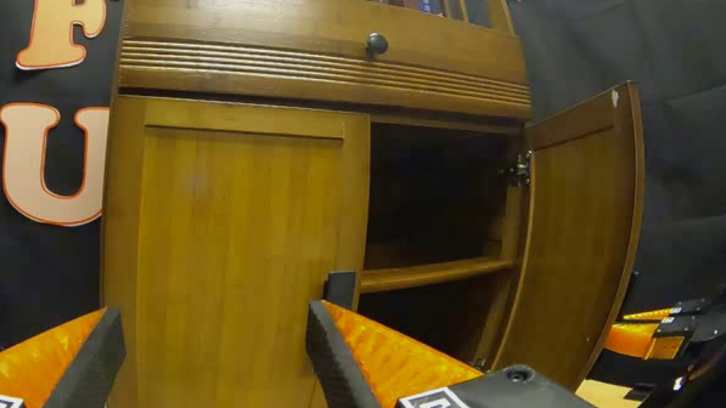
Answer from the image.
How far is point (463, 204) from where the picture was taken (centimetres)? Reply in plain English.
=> In this image, the depth of point (463, 204) is roughly 69.2 cm.
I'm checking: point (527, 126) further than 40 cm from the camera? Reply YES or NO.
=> YES.
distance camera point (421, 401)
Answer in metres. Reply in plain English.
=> The camera is separated from point (421, 401) by 0.090 m.
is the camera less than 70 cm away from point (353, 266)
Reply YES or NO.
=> YES.
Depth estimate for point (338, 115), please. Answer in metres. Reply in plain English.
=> The camera sees point (338, 115) at a depth of 0.423 m.
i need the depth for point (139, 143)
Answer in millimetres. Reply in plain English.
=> Along the camera's viewing axis, point (139, 143) is 328 mm out.
